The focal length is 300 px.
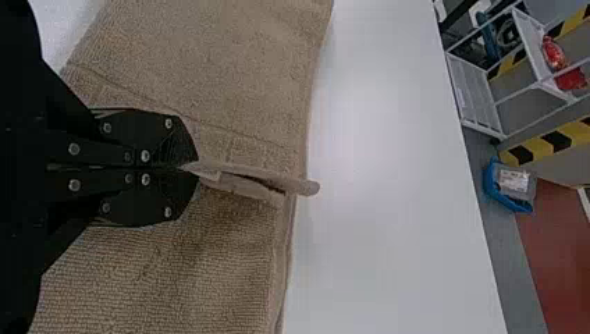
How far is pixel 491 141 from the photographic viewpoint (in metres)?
1.943

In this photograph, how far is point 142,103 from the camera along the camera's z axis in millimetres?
212

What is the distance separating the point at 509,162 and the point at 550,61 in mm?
622

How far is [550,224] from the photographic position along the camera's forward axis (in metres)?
1.886

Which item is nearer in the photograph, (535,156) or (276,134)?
(276,134)

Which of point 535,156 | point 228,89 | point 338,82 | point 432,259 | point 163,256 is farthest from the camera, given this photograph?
point 535,156

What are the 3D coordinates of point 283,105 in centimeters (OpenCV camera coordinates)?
(-1.4, -5.3, 26.5)

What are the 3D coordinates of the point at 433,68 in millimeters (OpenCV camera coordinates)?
(184, -133, 413)

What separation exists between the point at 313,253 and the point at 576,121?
198.7cm

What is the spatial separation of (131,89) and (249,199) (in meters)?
0.114

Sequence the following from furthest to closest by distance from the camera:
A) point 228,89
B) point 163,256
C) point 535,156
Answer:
1. point 535,156
2. point 228,89
3. point 163,256

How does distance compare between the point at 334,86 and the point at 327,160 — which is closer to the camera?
the point at 327,160

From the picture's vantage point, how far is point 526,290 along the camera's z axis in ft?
5.102

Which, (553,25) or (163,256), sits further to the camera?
(553,25)

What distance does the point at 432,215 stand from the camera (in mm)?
304

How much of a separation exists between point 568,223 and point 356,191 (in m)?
2.457

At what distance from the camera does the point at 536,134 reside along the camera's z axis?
5.735 ft

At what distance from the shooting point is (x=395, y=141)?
323 mm

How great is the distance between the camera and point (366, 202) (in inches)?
10.82

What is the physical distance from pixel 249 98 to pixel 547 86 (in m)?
1.766

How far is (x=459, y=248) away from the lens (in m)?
0.304

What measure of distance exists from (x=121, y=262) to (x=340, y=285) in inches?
5.97

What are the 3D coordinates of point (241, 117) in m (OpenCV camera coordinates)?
(-0.046, -0.038, 0.242)
